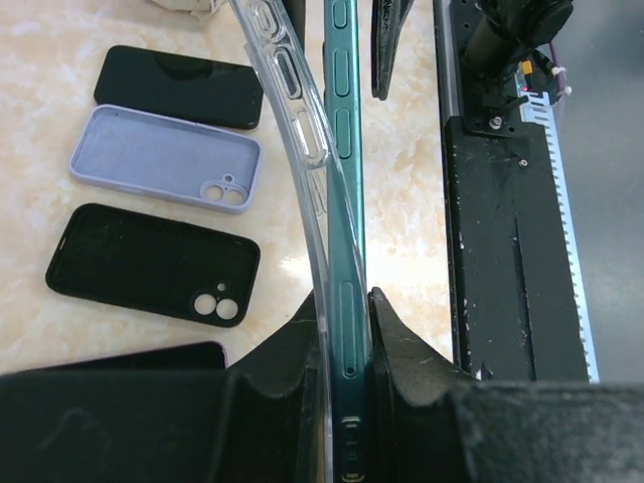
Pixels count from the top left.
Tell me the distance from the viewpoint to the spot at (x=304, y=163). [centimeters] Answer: 9.5
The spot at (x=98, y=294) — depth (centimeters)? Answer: 34.1
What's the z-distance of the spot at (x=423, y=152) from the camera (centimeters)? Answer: 44.4
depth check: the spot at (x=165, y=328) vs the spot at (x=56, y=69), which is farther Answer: spot at (x=56, y=69)
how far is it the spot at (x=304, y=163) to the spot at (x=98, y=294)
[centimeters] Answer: 30.3
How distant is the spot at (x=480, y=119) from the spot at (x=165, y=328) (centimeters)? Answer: 37.1
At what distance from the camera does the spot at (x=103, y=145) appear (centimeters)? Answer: 38.7
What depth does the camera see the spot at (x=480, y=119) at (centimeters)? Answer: 45.8
